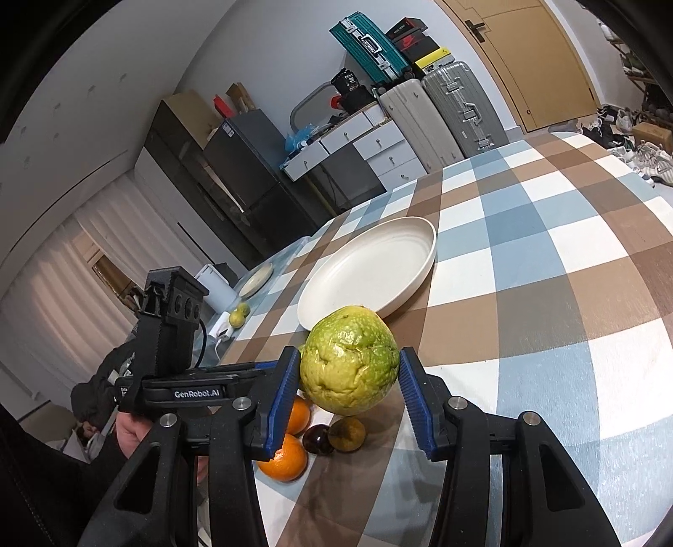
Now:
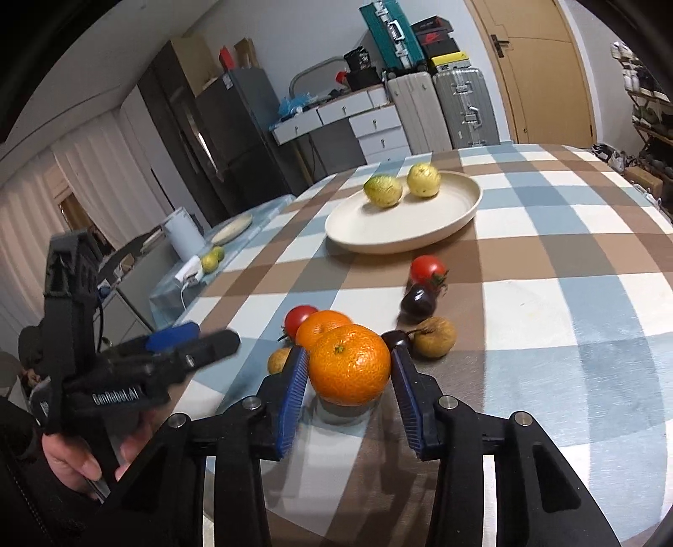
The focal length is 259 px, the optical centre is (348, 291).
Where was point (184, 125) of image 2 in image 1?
[200, 177]
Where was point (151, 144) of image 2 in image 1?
[172, 200]
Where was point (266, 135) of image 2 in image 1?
[279, 174]
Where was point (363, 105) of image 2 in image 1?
[363, 127]
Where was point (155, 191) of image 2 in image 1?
[186, 242]
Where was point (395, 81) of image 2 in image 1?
[386, 95]
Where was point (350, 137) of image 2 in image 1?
[359, 160]
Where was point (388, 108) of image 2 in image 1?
[388, 124]
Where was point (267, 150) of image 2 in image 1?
[283, 189]
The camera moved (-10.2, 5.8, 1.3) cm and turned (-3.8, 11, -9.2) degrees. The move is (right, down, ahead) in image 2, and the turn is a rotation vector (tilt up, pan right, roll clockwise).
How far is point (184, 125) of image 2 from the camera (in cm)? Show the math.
Match in image 1: (200, 177)
Lens distortion: too large to triangulate
Estimated depth ≈ 182.0 cm
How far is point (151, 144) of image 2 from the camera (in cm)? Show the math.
Match in image 1: (172, 200)
Lens distortion: too large to triangulate
Estimated depth ≈ 202.3 cm
